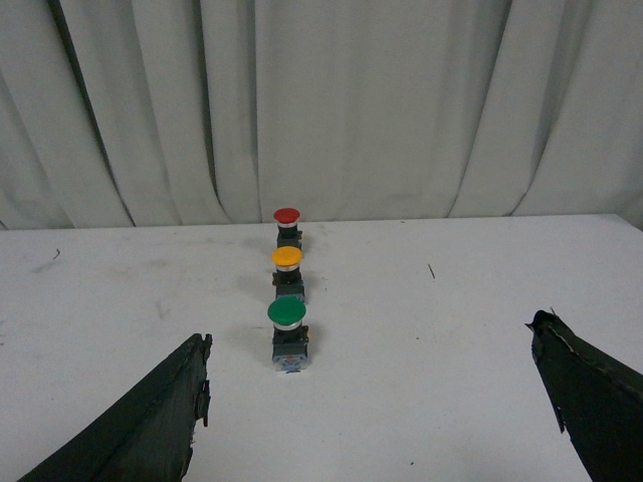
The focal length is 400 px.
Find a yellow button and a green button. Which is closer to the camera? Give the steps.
Yellow button: at (286, 256), depth ≈ 48.6 cm
Green button: at (286, 310), depth ≈ 39.9 cm
Comparison: 39.9 < 48.6
Answer: green button
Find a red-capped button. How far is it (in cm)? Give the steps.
Pixel: (286, 215)
Edges: (273, 215), (299, 215)
Apparent size = 299 - 273 = 26 px
True size ≈ 3.8 cm
Depth = focal length × true size / apparent size = 400 × 3.8 / 26 = 58.5 cm
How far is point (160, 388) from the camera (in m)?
0.078
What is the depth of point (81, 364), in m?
0.442
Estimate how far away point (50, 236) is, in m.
0.692
